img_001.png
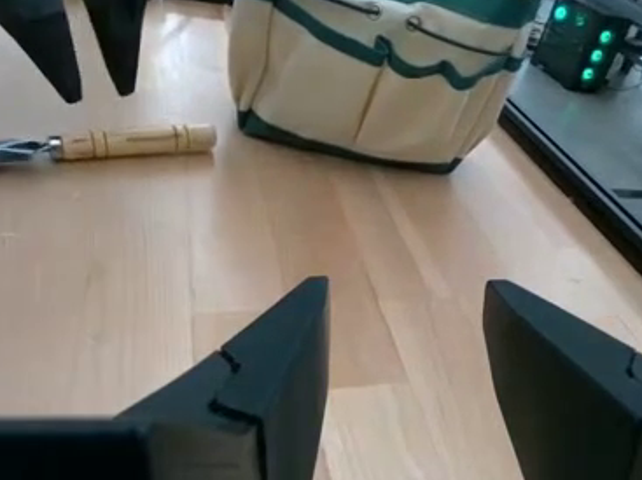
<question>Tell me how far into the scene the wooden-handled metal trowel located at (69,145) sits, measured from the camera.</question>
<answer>about 346 mm</answer>
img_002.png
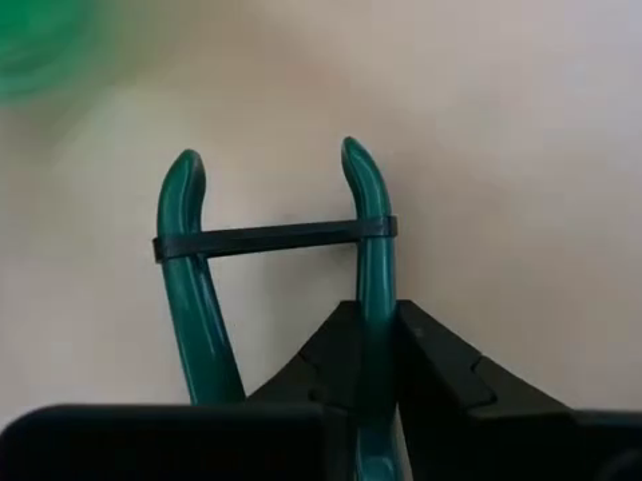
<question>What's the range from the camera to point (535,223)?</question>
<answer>about 105 mm</answer>
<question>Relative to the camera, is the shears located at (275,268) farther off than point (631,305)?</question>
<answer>yes</answer>
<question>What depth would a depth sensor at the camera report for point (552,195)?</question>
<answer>about 105 mm</answer>
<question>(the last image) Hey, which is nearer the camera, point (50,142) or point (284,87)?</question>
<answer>point (284,87)</answer>
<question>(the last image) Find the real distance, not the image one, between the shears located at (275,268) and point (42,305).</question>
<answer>about 89 mm</answer>
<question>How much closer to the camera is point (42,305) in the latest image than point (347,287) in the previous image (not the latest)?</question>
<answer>159 mm</answer>
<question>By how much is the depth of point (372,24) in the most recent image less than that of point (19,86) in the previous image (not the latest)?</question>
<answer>282 mm</answer>
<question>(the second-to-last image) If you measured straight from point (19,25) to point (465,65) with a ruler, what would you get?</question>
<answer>about 254 mm</answer>
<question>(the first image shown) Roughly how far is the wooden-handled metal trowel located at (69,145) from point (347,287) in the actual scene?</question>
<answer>about 189 mm</answer>
